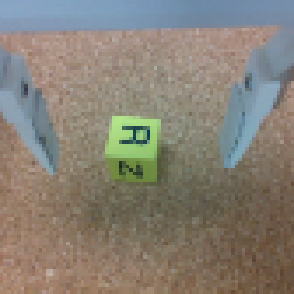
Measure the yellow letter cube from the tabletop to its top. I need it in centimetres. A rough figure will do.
I'd say 3 centimeters.
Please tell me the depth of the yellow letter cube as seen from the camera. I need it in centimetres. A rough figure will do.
Its depth is about 25 centimeters.
